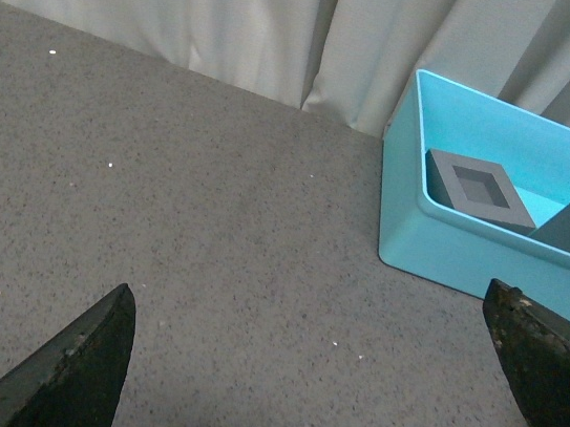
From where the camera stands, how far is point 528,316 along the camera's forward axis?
8.6 centimetres

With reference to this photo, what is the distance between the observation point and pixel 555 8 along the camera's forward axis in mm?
465

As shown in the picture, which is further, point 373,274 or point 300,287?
point 373,274

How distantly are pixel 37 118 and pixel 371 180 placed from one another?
379 millimetres

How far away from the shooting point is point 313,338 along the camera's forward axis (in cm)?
35.1

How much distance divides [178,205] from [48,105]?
0.189 metres

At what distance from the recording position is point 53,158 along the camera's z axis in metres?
0.392

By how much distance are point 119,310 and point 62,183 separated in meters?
0.340

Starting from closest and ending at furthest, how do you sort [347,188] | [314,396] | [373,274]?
[314,396]
[373,274]
[347,188]

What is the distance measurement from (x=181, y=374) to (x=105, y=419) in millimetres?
233

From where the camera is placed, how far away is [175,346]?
0.312 m

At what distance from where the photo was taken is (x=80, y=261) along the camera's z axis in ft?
1.087

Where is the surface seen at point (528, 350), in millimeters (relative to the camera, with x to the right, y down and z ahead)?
(50, 28, 87)

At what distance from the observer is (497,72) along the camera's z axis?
507 millimetres

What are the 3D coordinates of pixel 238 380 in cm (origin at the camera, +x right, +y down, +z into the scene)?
(-3.5, 12.5, 31.0)

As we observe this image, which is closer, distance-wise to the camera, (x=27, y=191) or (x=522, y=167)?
(x=27, y=191)

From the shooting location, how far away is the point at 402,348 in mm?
371

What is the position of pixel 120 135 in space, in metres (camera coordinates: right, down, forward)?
(-0.176, -0.083, 0.441)

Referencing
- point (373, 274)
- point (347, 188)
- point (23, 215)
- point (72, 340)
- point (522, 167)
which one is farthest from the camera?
point (522, 167)

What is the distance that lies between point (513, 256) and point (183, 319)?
29.1 cm

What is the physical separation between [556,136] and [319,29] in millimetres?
333

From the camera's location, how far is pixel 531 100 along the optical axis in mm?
528

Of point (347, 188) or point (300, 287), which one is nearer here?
point (300, 287)
